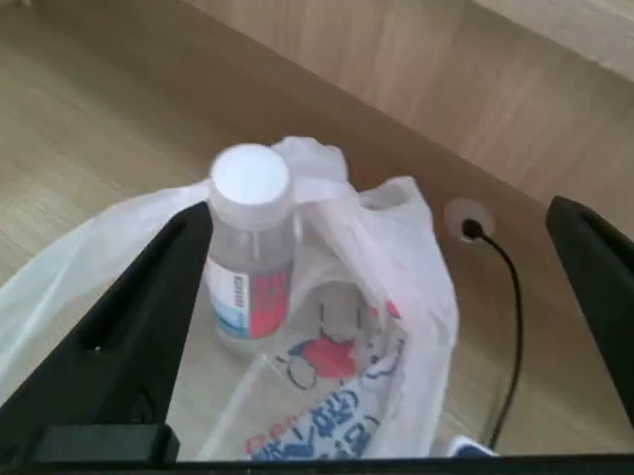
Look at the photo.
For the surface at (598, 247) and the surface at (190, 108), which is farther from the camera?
the surface at (190, 108)

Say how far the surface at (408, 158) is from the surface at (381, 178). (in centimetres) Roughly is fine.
4 cm

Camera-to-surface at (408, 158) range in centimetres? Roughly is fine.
46 cm

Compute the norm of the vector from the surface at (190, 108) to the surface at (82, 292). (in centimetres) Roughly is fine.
25 cm

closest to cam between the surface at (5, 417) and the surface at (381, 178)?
the surface at (5, 417)

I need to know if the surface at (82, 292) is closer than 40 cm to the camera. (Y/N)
Y

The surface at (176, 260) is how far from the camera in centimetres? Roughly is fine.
10 cm

